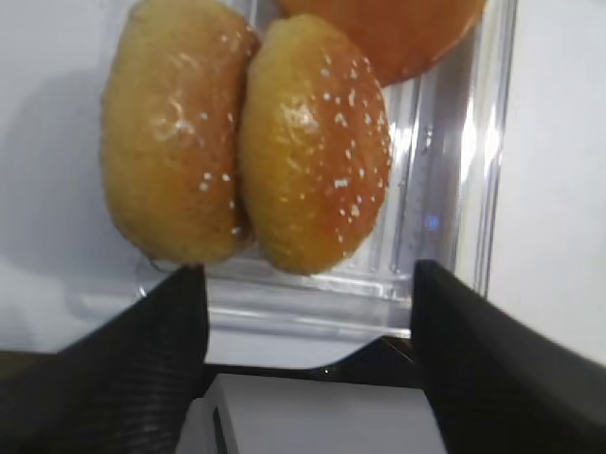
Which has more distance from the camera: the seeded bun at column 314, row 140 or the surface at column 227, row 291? I think the surface at column 227, row 291.
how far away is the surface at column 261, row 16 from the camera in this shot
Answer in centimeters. Roughly 22.1 centimeters from the viewpoint.
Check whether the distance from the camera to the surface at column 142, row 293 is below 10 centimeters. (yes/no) no
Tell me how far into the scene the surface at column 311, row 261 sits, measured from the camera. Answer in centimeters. The surface at column 311, row 261 sits about 16.6 centimeters away.
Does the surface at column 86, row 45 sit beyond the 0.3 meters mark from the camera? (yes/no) no
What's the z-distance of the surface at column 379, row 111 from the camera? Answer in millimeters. 178 millimeters or so.
